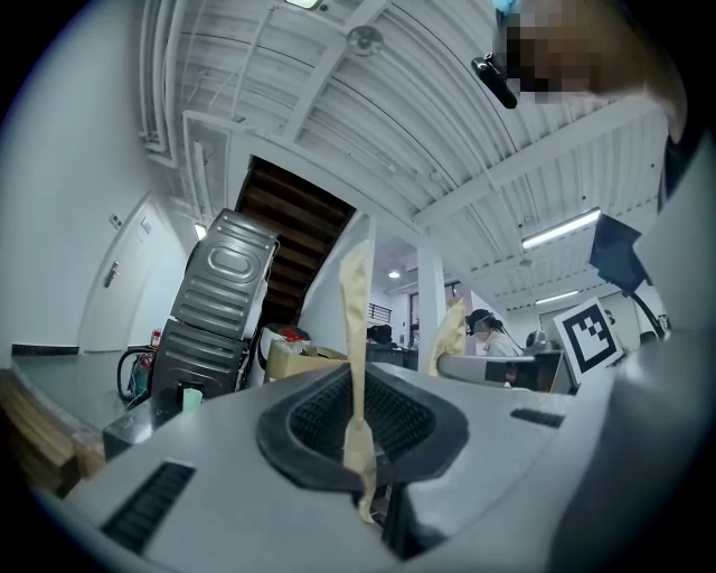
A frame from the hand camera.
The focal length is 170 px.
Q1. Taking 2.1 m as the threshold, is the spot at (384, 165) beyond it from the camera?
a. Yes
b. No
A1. b

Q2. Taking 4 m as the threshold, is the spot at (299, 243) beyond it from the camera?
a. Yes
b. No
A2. b

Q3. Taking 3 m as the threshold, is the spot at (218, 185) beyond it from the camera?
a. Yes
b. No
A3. b

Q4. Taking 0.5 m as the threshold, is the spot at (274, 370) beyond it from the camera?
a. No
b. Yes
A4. b

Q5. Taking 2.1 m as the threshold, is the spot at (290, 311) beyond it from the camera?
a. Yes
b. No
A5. a

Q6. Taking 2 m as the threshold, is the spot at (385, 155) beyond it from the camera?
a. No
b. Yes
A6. a

